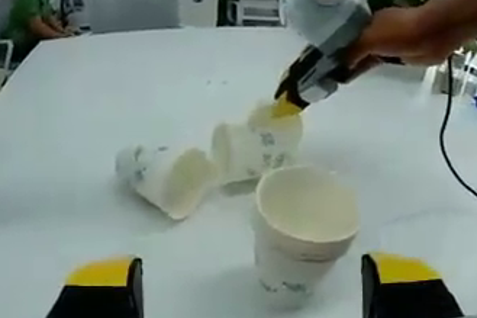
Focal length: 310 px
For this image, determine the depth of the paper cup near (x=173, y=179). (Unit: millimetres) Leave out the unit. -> 284
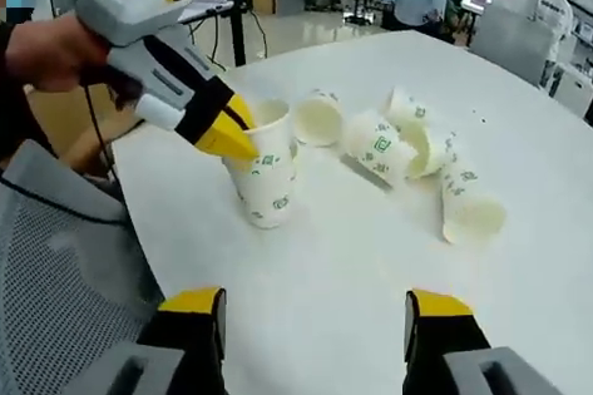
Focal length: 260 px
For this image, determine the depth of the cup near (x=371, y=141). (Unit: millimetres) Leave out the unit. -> 307
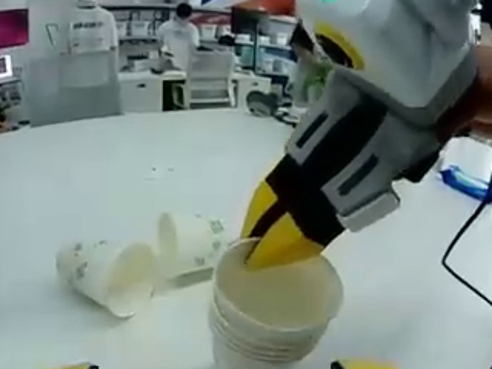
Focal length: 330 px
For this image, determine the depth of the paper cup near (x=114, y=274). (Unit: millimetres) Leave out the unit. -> 278
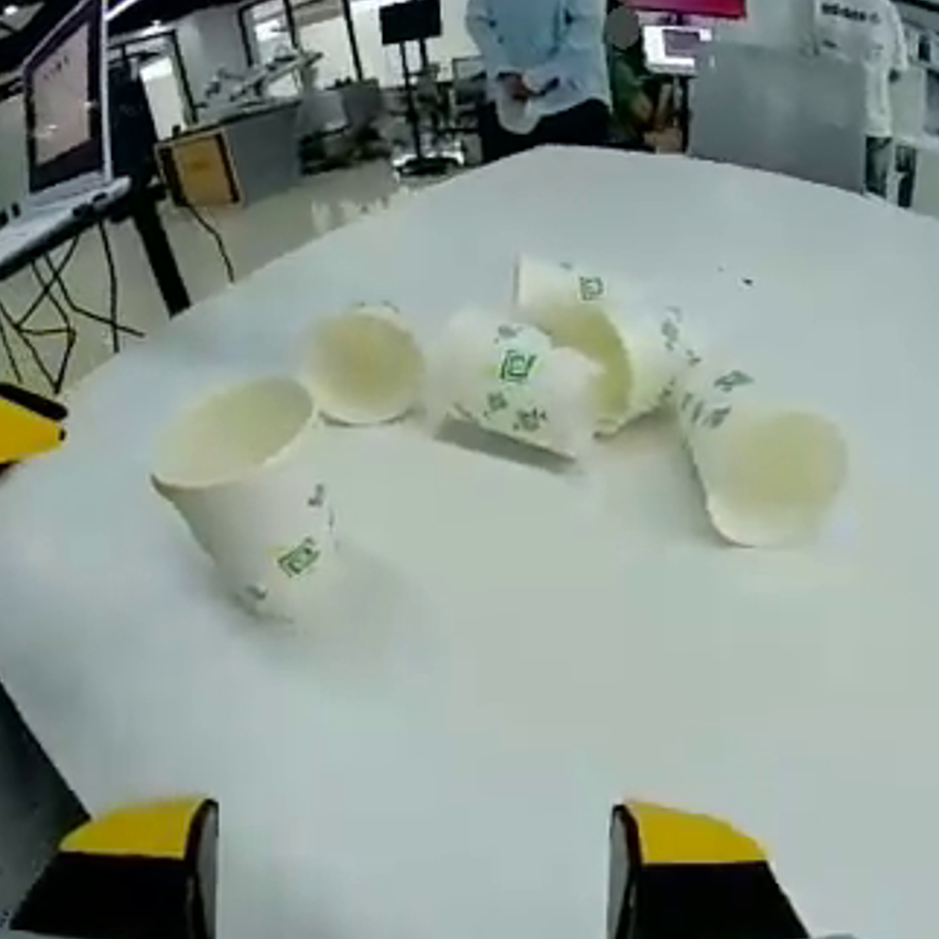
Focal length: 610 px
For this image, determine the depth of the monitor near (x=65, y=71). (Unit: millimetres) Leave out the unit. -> 497
